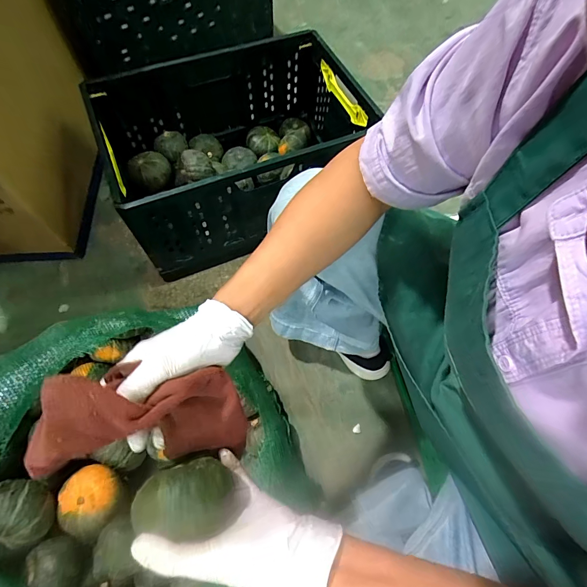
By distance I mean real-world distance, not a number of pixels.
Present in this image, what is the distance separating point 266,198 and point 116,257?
0.445 m

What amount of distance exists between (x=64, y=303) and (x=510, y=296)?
0.944 m

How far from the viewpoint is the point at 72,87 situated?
31.35 inches

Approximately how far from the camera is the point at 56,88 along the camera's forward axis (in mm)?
767

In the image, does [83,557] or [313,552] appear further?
[83,557]

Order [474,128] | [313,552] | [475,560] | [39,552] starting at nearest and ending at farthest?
[474,128] → [313,552] → [475,560] → [39,552]

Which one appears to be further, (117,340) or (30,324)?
(30,324)

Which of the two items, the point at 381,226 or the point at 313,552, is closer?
the point at 313,552

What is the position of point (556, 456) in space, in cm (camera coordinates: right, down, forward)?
(15.9, 9.9, 20.3)

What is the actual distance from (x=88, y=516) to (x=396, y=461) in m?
0.552

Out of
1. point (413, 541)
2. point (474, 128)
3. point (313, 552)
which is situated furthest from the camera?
point (413, 541)

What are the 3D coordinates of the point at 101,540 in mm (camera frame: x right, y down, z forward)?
(-313, 402, 547)

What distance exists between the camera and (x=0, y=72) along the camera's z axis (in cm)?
66.6

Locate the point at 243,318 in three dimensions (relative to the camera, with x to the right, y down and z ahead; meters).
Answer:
(-0.049, 0.025, 0.330)

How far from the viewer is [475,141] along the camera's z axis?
233 mm

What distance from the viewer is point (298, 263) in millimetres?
351

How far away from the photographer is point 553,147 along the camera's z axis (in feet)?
0.610

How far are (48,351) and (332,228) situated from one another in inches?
23.43

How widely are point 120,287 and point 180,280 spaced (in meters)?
0.153

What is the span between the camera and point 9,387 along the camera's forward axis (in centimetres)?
58.5

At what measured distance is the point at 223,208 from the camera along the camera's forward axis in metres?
0.739

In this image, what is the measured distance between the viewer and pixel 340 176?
34.7cm

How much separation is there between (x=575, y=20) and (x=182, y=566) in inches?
15.90
